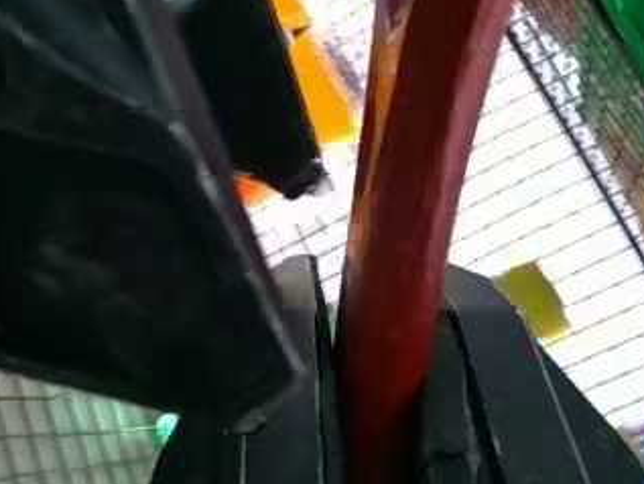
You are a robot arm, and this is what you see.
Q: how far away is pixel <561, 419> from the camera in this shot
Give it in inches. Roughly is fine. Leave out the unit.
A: 3
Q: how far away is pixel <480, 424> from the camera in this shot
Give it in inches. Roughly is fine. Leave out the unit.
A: 3
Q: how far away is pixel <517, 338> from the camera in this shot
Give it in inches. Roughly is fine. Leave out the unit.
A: 3
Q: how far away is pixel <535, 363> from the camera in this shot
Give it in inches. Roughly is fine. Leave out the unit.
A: 3
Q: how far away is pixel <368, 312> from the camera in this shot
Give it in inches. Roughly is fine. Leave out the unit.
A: 3
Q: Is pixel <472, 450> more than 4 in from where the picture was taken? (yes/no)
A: no
